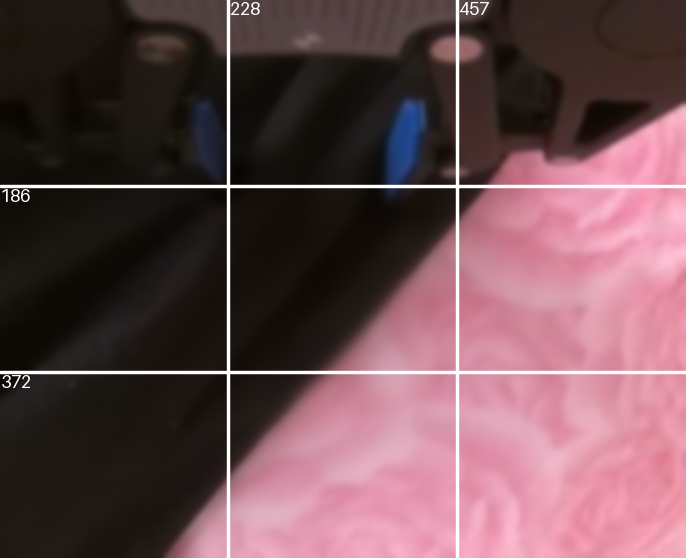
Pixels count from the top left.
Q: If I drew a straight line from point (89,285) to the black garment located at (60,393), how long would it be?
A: 36 mm
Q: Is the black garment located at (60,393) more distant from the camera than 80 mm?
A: yes
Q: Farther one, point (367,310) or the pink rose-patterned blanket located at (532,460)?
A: the pink rose-patterned blanket located at (532,460)
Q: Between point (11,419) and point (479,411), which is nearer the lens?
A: point (11,419)
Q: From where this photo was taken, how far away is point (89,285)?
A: 141 mm
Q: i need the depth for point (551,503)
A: 200 mm
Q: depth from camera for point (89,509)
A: 148 mm
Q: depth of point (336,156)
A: 148 mm
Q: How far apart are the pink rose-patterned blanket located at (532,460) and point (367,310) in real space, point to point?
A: 105 mm
